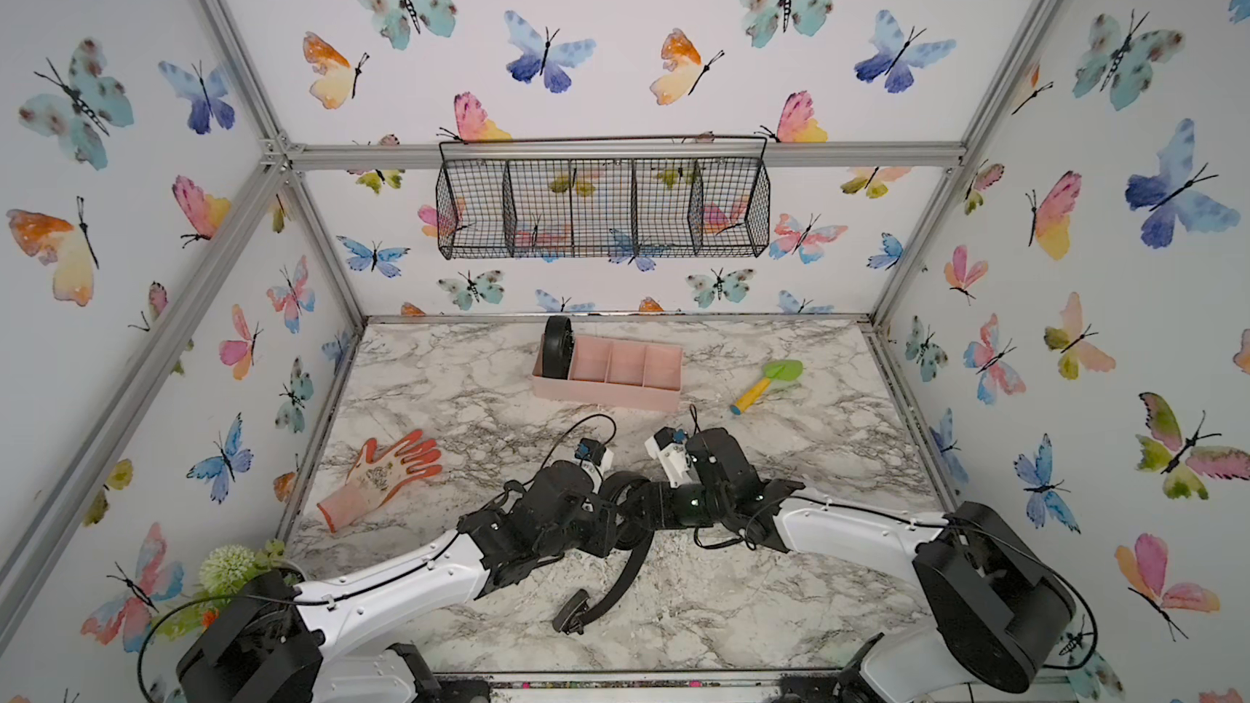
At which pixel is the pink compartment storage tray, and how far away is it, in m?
(614, 371), 1.144 m
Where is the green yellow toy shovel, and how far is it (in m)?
(781, 371), 1.117 m
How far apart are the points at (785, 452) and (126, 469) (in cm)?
99.5
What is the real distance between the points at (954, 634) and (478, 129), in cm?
94.5
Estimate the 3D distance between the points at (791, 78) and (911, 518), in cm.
70.7
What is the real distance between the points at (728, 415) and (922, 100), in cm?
61.8
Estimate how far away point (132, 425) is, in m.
0.611
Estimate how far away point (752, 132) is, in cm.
96.1
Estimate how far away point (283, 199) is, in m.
0.989
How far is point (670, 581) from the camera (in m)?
0.868
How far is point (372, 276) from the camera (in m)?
1.183
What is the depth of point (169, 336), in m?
0.665
